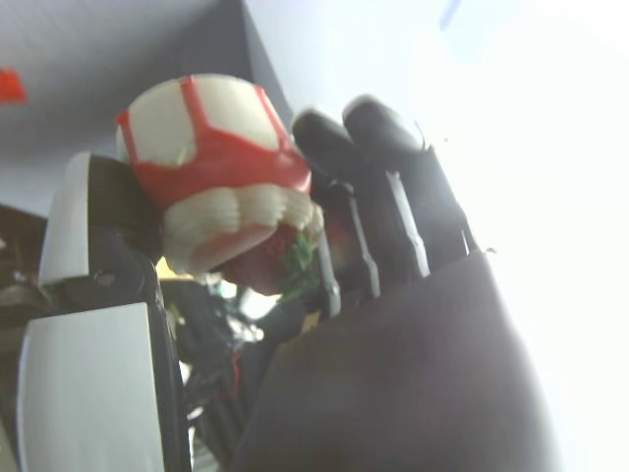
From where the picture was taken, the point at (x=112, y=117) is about 343 mm away.
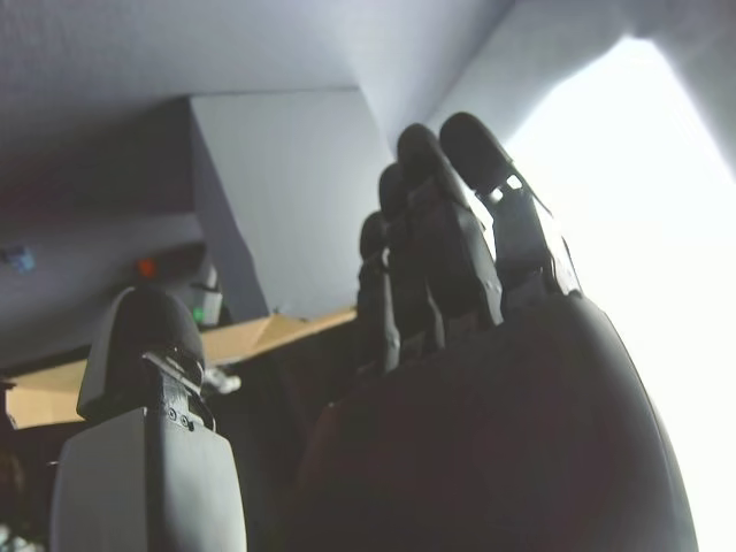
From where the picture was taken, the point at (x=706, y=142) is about 219 mm away.
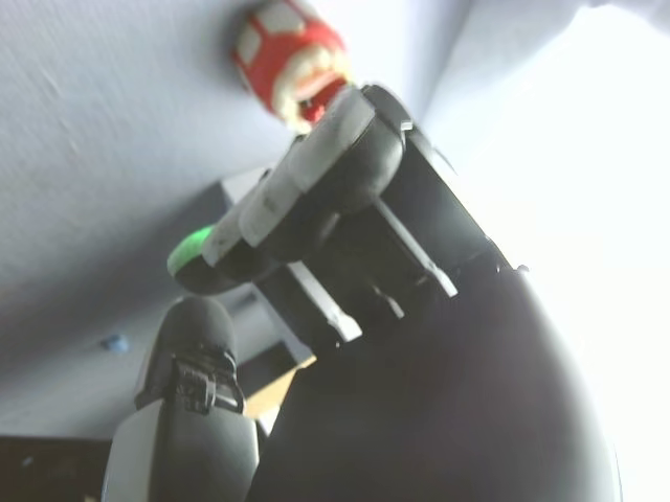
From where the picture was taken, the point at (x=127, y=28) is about 169 mm away.
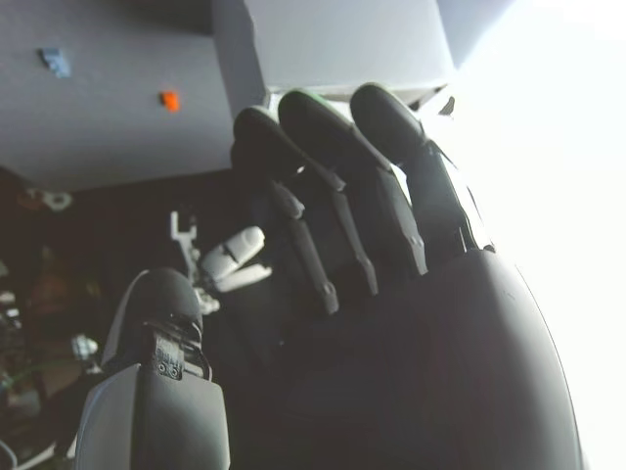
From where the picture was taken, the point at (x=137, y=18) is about 310 mm away.
